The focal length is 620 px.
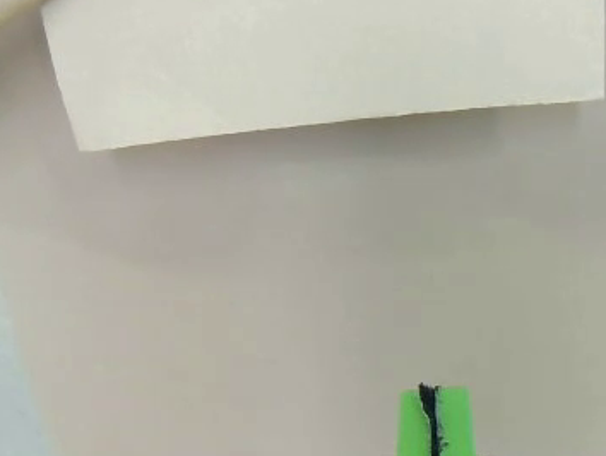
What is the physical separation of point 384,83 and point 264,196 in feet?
0.532

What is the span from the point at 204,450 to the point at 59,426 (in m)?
0.153

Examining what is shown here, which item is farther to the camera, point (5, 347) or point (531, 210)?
point (5, 347)

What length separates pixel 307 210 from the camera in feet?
1.516

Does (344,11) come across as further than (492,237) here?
No

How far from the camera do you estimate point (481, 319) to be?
0.465 metres

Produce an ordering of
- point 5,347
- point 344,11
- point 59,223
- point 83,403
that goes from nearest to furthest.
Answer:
point 344,11, point 59,223, point 83,403, point 5,347

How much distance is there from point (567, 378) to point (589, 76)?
0.269m

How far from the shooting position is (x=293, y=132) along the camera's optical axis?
447 mm

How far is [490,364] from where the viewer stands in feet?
1.557

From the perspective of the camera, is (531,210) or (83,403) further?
(83,403)

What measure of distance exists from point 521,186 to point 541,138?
0.127 ft

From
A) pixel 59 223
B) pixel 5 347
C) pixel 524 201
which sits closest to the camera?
pixel 524 201

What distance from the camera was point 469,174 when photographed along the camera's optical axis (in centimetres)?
43.6

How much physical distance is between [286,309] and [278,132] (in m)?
0.138

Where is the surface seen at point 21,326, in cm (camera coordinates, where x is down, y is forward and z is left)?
(8.8, 53.3, 26.4)

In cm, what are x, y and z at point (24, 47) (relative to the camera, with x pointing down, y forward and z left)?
(-14.6, 45.9, 23.0)

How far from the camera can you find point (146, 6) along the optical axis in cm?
33.2

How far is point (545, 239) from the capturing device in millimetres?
440

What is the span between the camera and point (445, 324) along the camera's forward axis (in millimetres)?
471

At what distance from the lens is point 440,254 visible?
456mm

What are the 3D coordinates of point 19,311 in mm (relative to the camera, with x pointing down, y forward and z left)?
(73, 528, 263)

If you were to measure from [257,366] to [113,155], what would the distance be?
20.6cm
